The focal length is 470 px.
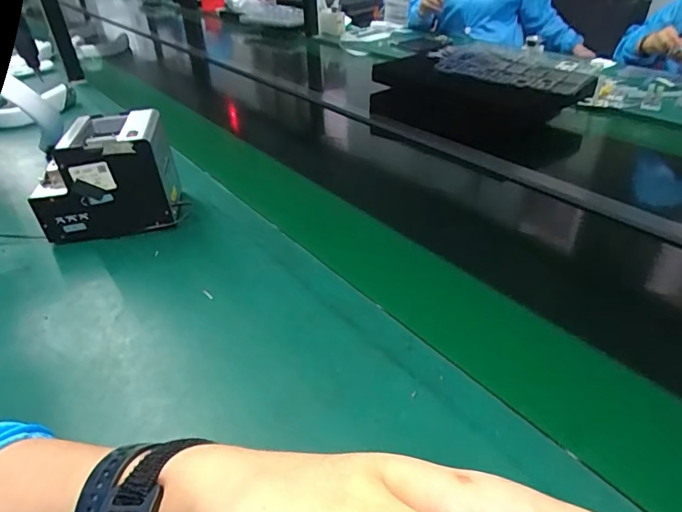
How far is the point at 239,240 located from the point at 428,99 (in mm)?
686

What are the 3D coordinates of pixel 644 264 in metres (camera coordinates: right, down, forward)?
(0.891, 0.024, 1.368)

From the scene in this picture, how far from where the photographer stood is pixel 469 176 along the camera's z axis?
1541mm

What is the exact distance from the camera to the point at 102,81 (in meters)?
1.743

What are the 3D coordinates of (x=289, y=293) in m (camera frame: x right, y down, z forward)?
(-0.065, 0.047, 0.587)

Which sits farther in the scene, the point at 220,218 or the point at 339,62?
the point at 339,62

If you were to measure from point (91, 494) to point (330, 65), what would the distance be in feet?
6.285

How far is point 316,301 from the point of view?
1.853ft

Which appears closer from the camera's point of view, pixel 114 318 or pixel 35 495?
pixel 35 495

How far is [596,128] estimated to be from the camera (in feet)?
3.872

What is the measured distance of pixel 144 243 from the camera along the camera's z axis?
2.307 feet

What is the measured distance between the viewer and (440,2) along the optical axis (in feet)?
5.662

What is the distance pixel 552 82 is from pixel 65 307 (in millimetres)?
1084

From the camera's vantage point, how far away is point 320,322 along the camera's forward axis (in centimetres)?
54.5

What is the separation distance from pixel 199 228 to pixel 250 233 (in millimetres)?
92

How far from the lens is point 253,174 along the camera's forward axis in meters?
0.942

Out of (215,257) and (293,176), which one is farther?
(293,176)

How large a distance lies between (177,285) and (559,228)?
48.30 inches

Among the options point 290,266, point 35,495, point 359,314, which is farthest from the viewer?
point 290,266

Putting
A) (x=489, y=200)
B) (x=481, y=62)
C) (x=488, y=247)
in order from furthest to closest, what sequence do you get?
(x=488, y=247), (x=489, y=200), (x=481, y=62)

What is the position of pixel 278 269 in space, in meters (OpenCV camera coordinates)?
(-0.084, 0.018, 0.625)

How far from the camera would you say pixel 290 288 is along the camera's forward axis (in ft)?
1.945

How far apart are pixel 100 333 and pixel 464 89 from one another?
92.5 cm
